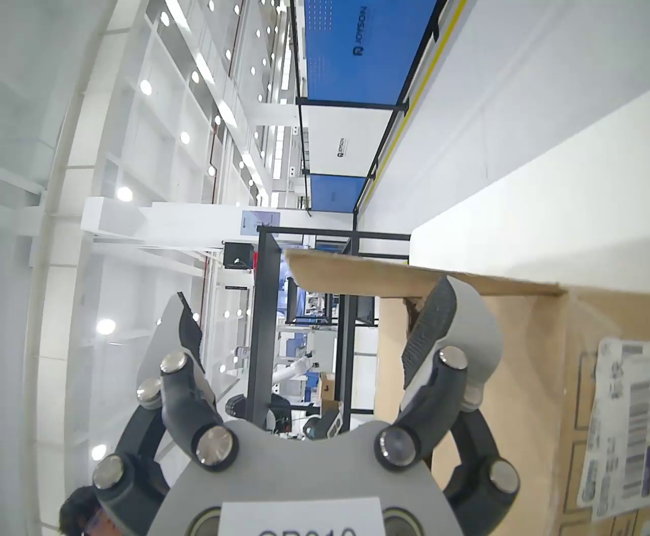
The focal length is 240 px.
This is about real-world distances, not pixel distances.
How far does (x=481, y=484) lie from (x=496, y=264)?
1.229ft

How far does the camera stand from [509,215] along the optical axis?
331 mm

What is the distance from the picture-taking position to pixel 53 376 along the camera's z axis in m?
2.779

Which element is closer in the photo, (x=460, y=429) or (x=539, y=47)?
(x=460, y=429)

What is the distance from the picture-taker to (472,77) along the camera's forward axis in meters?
1.384

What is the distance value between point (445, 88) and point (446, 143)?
43.7cm

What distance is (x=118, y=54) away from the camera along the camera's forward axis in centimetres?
278.6

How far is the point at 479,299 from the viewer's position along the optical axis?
0.083 m

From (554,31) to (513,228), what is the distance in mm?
1187

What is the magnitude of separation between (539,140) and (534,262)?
102.5 centimetres

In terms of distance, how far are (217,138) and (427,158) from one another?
4.859 meters

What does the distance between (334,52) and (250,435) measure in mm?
2515

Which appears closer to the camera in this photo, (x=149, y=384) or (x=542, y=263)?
(x=149, y=384)

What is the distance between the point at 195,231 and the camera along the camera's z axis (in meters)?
3.908

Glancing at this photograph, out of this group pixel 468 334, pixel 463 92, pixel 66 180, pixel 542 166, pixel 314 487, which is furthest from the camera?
pixel 66 180

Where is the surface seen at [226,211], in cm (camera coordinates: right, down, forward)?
(-147.1, -86.3, 391.7)

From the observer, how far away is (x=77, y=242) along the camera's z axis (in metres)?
2.942

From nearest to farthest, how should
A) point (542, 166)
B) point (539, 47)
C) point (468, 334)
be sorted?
point (468, 334), point (542, 166), point (539, 47)

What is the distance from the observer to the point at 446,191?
1.657m

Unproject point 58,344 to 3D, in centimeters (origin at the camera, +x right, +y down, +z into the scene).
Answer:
(-316.3, 95.3, 282.4)

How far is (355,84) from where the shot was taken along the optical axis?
213.9cm

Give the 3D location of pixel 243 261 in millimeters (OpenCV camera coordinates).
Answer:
(-1252, -67, 4130)

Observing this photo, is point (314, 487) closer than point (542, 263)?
Yes
